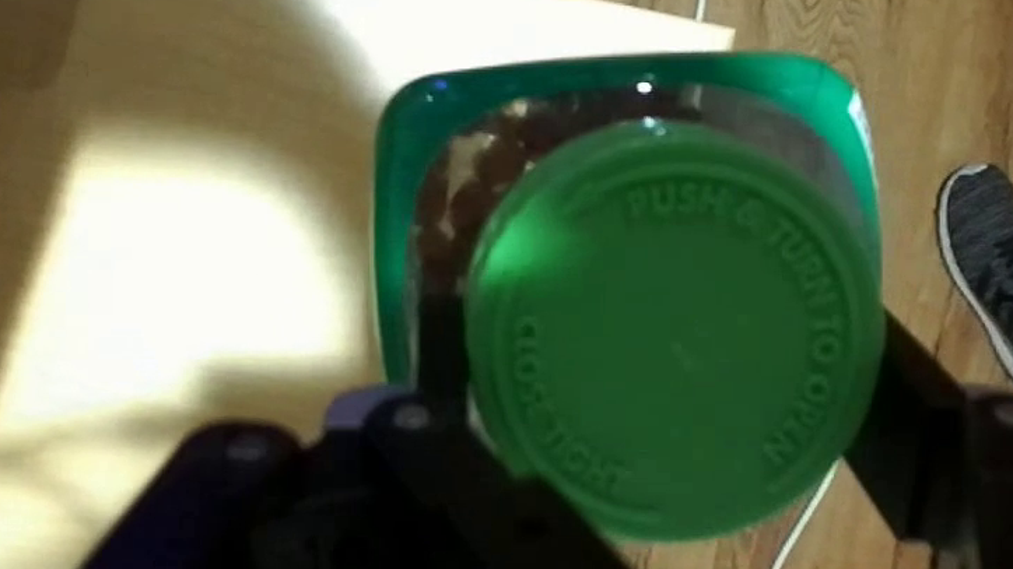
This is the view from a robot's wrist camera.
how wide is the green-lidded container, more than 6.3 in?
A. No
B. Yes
A

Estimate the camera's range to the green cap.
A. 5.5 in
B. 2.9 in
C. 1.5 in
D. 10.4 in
A

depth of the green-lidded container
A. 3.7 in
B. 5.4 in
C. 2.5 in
B

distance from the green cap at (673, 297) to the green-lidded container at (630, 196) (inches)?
0.6 in

